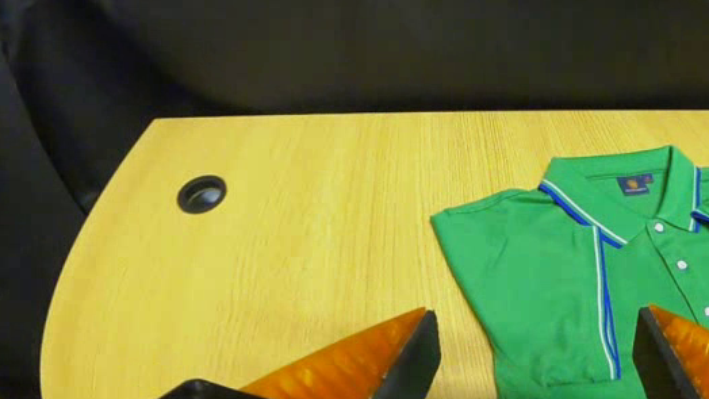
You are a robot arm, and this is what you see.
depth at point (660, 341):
9.9 cm
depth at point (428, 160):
41.1 cm
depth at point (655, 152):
35.5 cm
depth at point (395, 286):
31.1 cm
